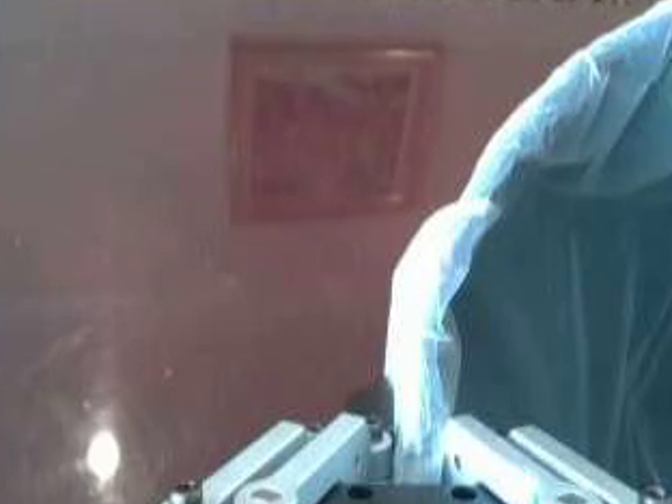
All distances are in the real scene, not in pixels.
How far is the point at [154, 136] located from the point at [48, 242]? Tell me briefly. Close to 0.140m.
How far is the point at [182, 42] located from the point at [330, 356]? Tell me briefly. Close to 0.378m.
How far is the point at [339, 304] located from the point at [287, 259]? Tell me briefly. Close to 0.059m.
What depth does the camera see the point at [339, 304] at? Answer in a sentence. The camera is 0.598m from the point at [339, 304].
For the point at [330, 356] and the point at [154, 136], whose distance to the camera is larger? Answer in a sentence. I think the point at [154, 136].
